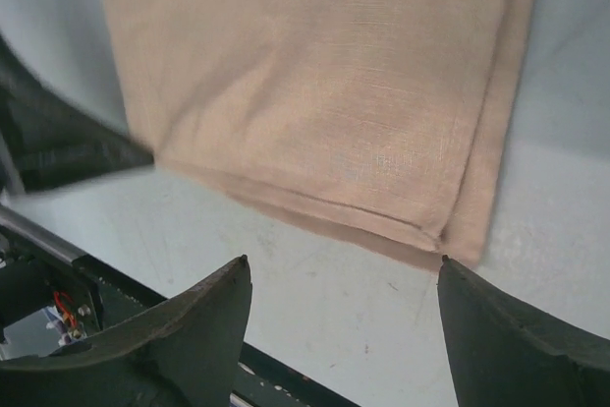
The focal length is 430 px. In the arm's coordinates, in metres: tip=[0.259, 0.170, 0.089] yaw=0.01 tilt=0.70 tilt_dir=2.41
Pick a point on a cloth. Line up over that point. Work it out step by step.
Cloth: pixel (319, 91)
Spot straight below the gripper: (428, 192)
Gap right in the image ≈ -0.062 m
Gap up in the image ≈ 0.044 m
Image right, in the arm's axes = (cos(yaw), sin(yaw)) = (cos(0.01), sin(0.01)) = (1.000, 0.010)
Image up, in the arm's axes = (-sin(yaw), cos(yaw)) = (-0.010, 1.000)
Move = gap right × image right + gap up × image up = -0.062 × (1.000, 0.010) + 0.044 × (-0.010, 1.000) = (-0.062, 0.043) m
Goal = tip + move = (0.259, 0.170) + (-0.062, 0.043) = (0.197, 0.213) m
Distance to move = √((-0.062)² + 0.043²) = 0.075 m
Lined up before the move (within 0.02 m)? 0.075 ≥ 0.02, so no
